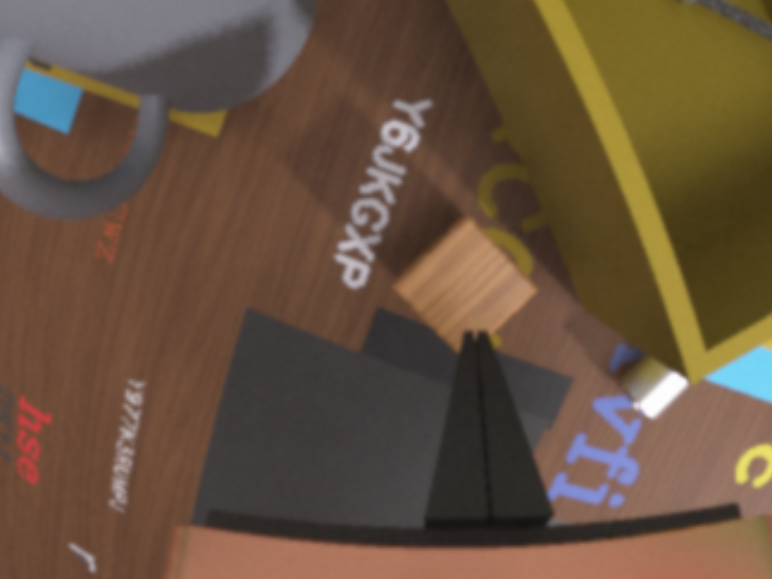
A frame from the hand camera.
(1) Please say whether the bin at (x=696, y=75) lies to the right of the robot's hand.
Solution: yes
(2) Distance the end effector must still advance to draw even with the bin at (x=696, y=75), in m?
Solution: about 0.088 m
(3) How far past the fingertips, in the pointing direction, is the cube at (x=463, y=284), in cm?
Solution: about 2.3 cm
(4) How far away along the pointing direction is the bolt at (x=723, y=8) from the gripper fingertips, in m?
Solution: about 0.099 m
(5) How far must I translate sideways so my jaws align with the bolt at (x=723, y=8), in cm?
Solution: 9.1 cm to the right
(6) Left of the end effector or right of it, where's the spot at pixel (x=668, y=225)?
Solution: right
